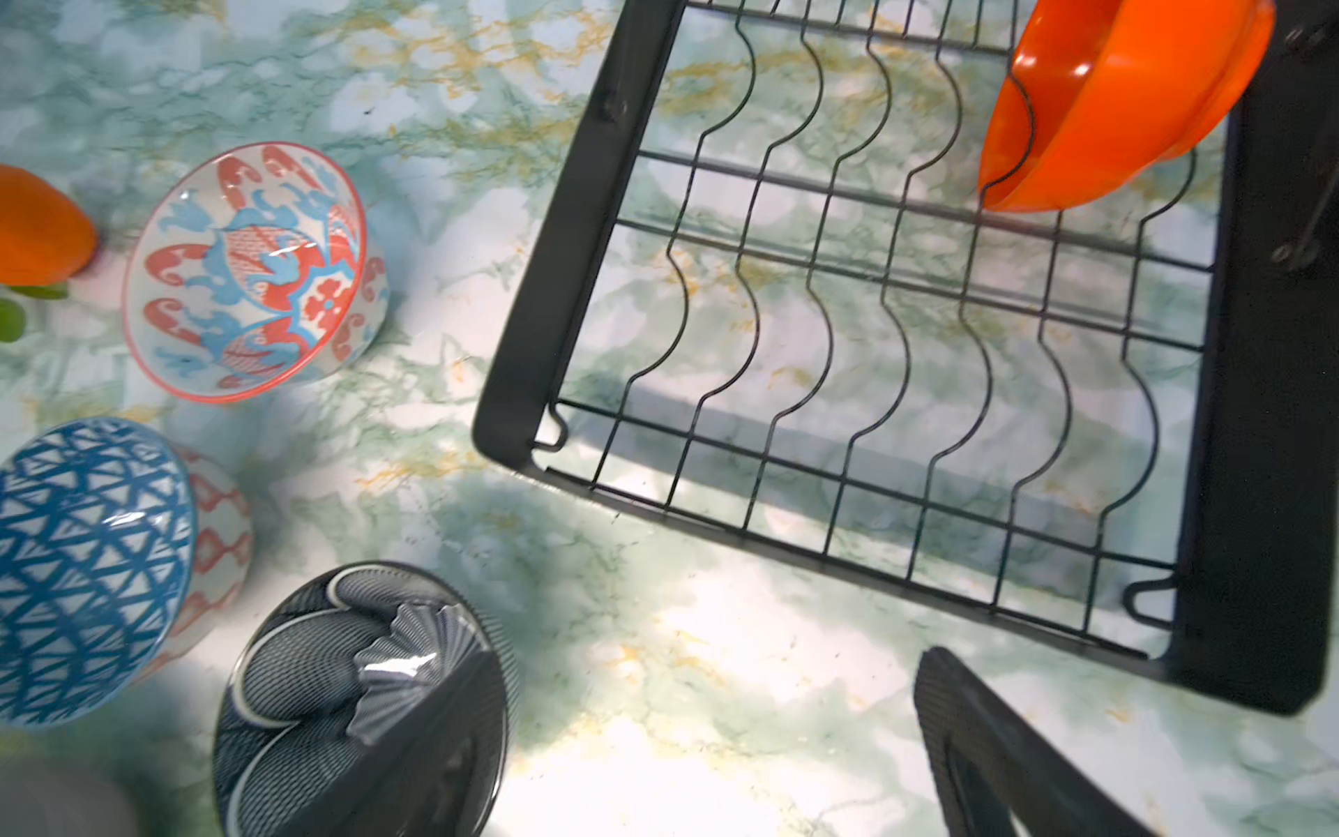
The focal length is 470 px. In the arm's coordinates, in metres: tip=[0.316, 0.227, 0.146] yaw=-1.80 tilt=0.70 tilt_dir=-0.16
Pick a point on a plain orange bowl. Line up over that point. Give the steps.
Plain orange bowl: at (1132, 74)
Spot straight below the gripper: (713, 593)
Error right in the picture ≈ 0.139 m
Error up in the picture ≈ 0.163 m
Picture right, in the arm's axes = (cos(yaw), sin(yaw)) = (cos(-1.80), sin(-1.80)) = (-0.227, -0.974)
Picture up, in the arm's axes = (-sin(yaw), cos(yaw)) = (0.974, -0.227)
Move = error right × picture right + error up × picture up = 0.139 × (-0.227, -0.974) + 0.163 × (0.974, -0.227) = (0.127, -0.172) m
Target = tip + move = (0.316, 0.227) + (0.127, -0.172) = (0.443, 0.055) m
Length of the move = √(0.127² + (-0.172)²) = 0.214 m
Lined up before the move (within 0.02 m)? 0.214 ≥ 0.02, so no
